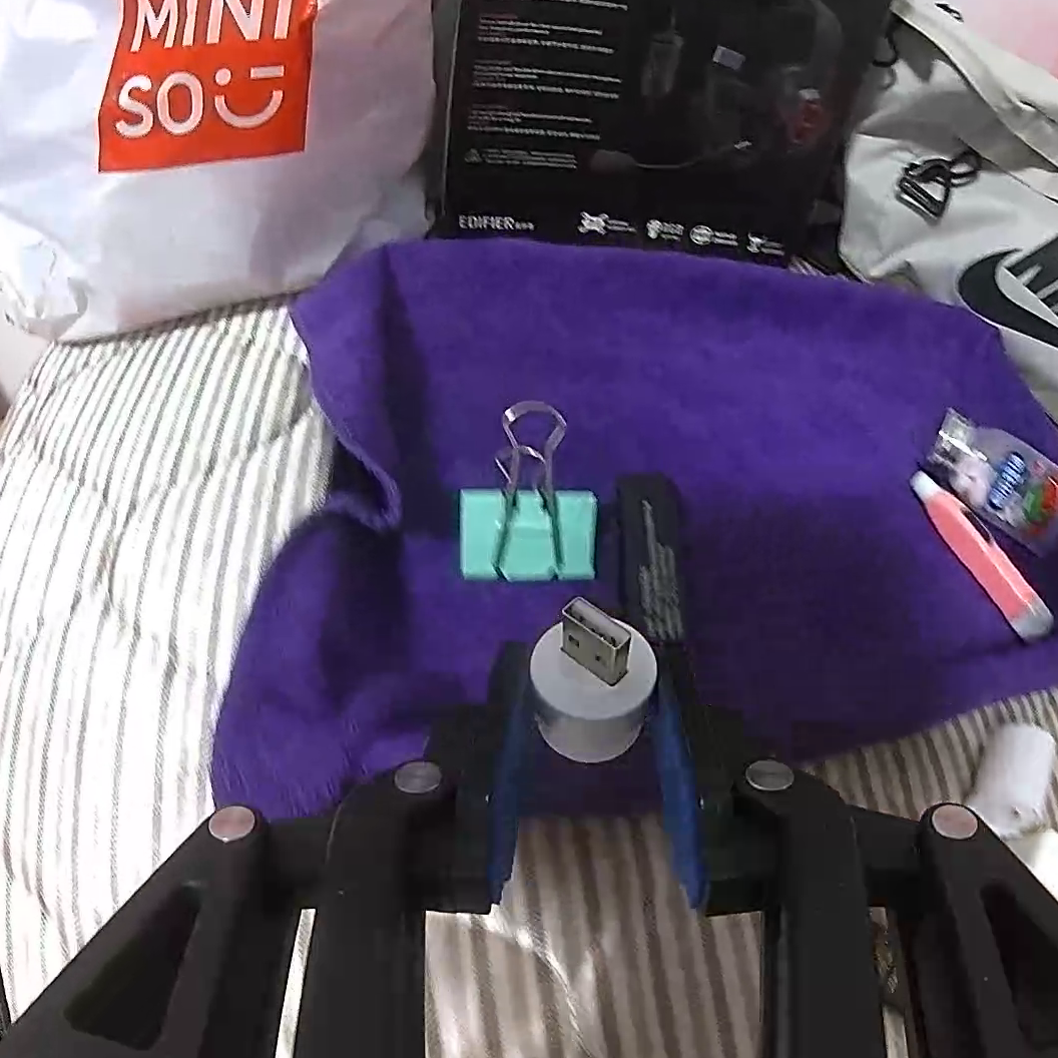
From the camera's view, to catch the teal binder clip before it topples sideways into the white roll, put the support on its left or right side? -> right
Suppose the image is cut down the middle and the two halves trade places. Would the white roll then sit in the right-hand half? -> no
A scanner reads this picture one horizontal line at a time, beginning with the top line. Which of the teal binder clip or the white roll does it reach first? -> the teal binder clip
In a top-to-bottom list of what's in the photo, would the white roll be placed after the pink tube? -> yes
From the camera's view, which way should the grey round USB adapter not be slid if it is meant to get closer to the pink tube sideways: right or left? -> left
